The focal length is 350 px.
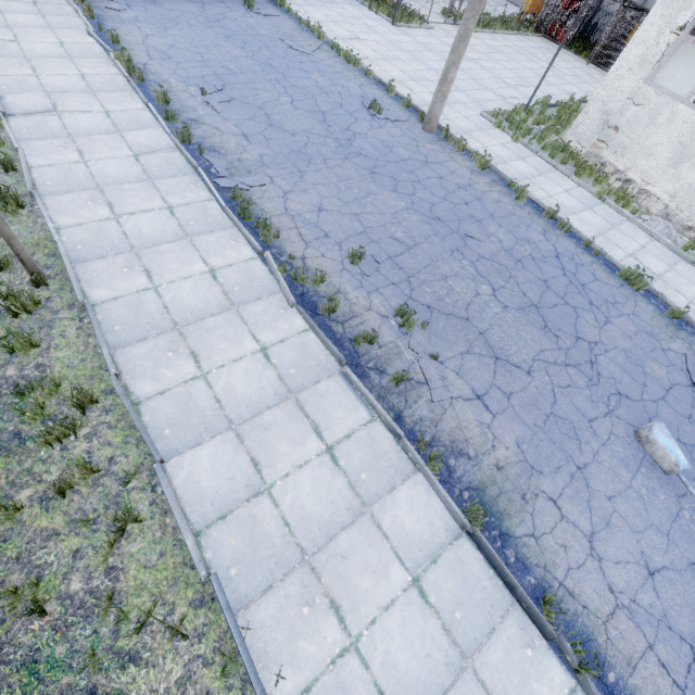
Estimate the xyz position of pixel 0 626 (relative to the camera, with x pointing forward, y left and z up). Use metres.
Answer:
(3.46, 3.46, -2.77)

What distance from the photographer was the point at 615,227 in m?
11.2

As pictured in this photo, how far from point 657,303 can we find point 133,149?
13.7 m

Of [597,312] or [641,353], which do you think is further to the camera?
[597,312]

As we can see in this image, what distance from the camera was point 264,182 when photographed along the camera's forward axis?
8.32 m

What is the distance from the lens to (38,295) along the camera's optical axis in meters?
5.32

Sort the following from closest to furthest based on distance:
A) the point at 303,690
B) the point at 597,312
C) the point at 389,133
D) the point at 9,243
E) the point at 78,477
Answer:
the point at 303,690
the point at 78,477
the point at 9,243
the point at 597,312
the point at 389,133

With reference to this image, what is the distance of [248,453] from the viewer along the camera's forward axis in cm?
488

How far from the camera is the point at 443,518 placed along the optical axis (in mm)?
4914

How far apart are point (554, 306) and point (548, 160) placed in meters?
7.95

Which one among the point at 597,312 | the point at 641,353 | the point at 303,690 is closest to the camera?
the point at 303,690

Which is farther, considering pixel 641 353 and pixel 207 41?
pixel 207 41

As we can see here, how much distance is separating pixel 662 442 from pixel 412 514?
4.90 meters

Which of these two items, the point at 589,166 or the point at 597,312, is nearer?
the point at 597,312

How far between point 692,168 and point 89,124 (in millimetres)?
17587

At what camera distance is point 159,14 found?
1275 cm

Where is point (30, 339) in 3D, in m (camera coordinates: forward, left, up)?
(4.88, 4.45, 0.11)

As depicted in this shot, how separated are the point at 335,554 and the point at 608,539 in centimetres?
427

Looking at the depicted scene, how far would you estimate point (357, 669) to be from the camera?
12.7 feet

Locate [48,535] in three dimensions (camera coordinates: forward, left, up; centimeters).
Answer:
(392, 338, -213)

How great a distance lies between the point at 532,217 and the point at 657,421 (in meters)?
6.57

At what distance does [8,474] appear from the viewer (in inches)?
164

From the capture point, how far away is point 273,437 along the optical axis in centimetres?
508
